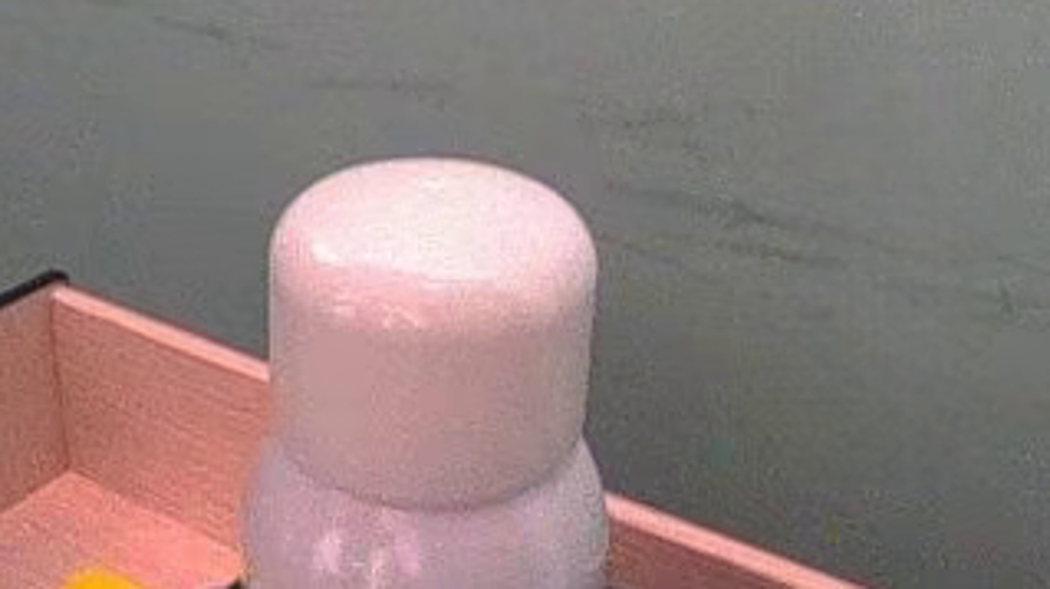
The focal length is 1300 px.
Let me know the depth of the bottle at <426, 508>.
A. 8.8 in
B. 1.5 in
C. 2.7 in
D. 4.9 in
D
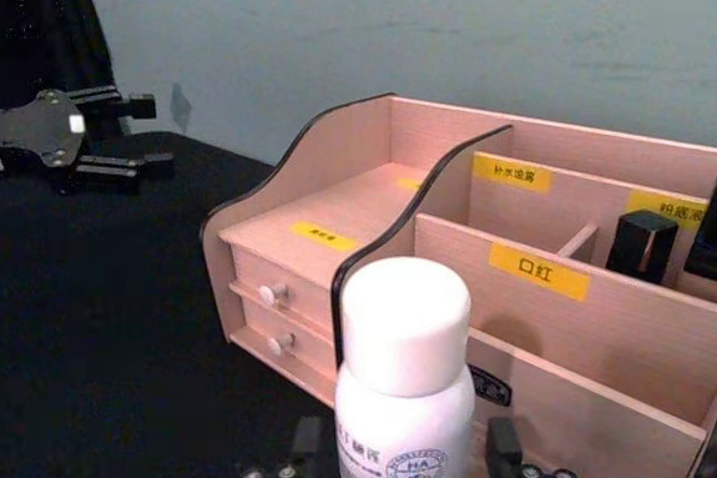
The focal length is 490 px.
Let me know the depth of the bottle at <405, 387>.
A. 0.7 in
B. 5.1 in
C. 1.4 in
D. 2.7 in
B
